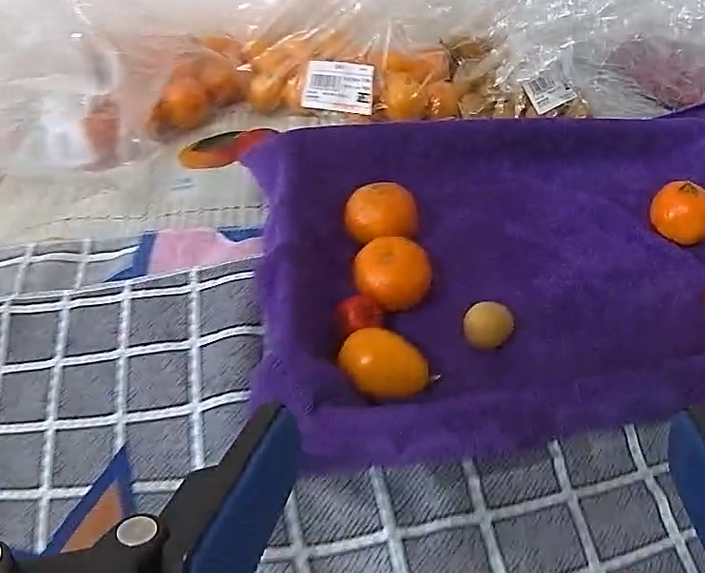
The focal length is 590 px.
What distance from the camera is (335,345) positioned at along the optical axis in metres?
0.279

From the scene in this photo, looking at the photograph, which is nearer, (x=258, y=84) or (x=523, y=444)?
(x=523, y=444)

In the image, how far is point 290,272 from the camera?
0.952ft

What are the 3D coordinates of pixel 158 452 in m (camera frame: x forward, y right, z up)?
(0.266, -0.097, -0.079)

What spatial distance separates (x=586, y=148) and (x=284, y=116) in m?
0.233

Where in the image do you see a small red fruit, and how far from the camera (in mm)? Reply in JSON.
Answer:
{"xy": [358, 312], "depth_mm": 288}

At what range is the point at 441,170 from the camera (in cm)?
37.9

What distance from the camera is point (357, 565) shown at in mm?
231

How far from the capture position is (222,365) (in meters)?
0.293

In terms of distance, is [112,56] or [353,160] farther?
[353,160]

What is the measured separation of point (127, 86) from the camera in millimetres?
302

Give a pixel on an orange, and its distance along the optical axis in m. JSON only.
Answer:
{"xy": [382, 361], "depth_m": 0.266}

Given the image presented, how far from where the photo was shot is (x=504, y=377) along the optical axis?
11.21 inches

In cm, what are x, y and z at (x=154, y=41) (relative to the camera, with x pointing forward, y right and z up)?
(33.6, -13.3, 15.1)

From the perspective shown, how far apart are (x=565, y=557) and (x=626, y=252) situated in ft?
0.650

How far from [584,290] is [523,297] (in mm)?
39

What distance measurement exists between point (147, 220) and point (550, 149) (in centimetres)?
27.9

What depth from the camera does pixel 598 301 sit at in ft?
1.028

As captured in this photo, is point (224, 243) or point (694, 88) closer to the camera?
point (224, 243)
